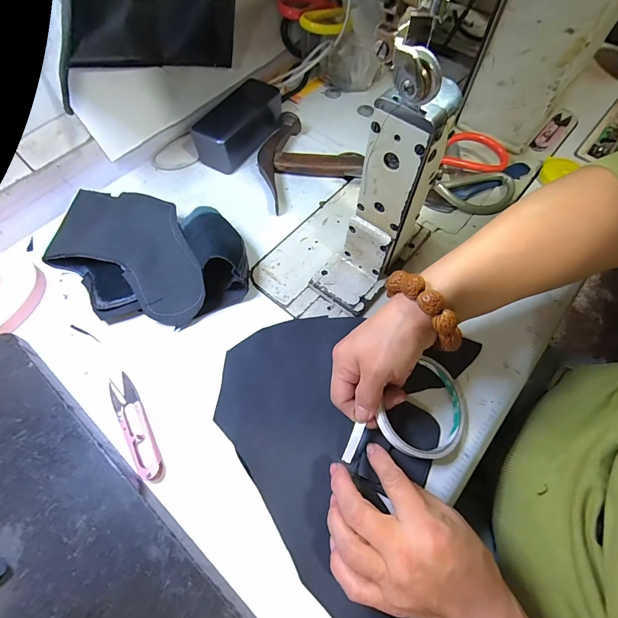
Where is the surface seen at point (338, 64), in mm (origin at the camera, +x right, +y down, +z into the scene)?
(44, -361, 497)

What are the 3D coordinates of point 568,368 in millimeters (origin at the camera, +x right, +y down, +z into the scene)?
(294, 67, 380)

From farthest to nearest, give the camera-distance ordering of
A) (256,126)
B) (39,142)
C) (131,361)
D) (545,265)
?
(256,126) > (39,142) > (131,361) > (545,265)

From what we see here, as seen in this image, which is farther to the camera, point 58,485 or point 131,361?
point 131,361

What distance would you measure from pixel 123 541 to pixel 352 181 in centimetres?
42.4

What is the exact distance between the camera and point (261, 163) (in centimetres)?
42.6

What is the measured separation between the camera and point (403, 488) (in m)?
0.239

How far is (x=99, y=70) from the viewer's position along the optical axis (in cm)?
37.8

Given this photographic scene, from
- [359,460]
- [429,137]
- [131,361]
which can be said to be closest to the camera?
[429,137]

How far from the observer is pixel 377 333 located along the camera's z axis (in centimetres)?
25.0

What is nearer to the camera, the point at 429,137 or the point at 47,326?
the point at 429,137

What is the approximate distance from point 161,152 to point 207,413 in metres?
0.365

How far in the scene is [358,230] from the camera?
1.065 feet

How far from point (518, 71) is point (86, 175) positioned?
53.8 centimetres

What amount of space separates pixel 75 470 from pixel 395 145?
343 millimetres

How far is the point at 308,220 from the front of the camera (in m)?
0.406

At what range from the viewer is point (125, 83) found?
0.402 m

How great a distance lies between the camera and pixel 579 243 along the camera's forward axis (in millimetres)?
234

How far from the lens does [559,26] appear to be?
34.5 cm

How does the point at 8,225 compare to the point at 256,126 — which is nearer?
the point at 8,225

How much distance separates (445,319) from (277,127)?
38.2cm

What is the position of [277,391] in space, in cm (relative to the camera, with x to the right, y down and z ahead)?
(-2.9, 7.6, 31.0)

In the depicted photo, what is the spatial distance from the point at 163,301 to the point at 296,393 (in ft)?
0.537
